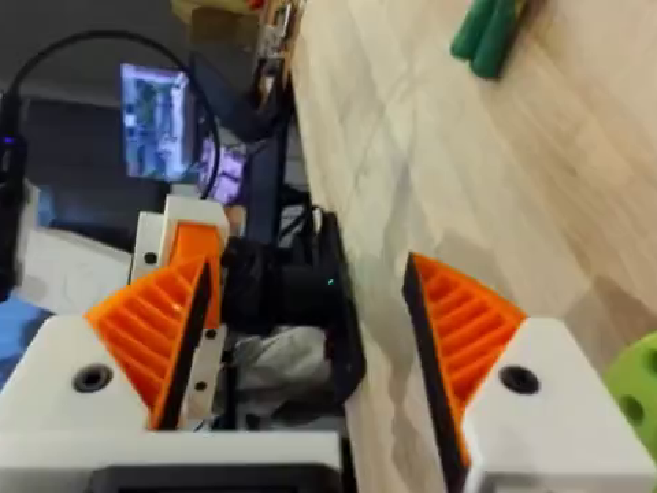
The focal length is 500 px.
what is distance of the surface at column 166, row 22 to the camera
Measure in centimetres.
176.1 centimetres or so.
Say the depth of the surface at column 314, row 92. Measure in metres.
Somewhere near 0.694 metres.
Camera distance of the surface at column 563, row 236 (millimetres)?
Around 235 millimetres.
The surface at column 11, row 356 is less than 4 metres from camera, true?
Yes.
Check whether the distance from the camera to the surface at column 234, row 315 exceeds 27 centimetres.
Yes.
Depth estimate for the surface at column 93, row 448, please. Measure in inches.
The camera is 4.3 inches from the surface at column 93, row 448.
